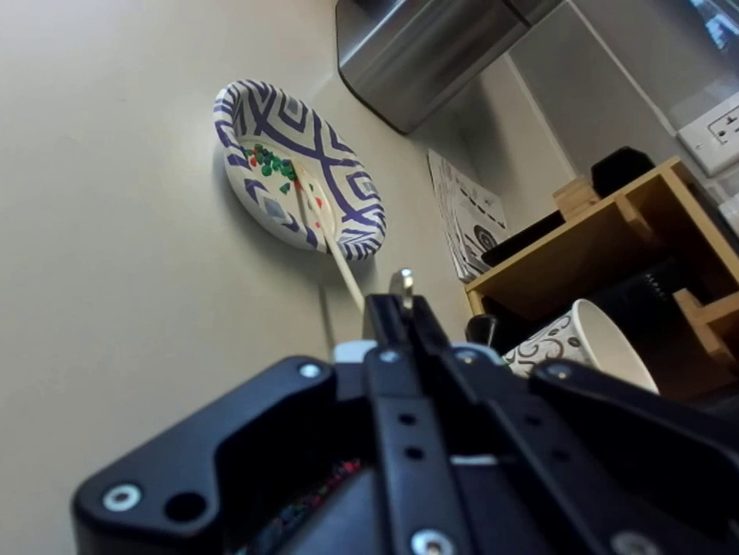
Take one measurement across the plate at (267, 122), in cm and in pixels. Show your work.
Actual size ~ 14.2 cm
Edges: (217, 96), (374, 253)
Size in pixels = sqrt((374 - 217)**2 + (253 - 96)**2) = 222 px
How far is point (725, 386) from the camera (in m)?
0.37
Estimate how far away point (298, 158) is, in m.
0.44
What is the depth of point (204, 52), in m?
0.45
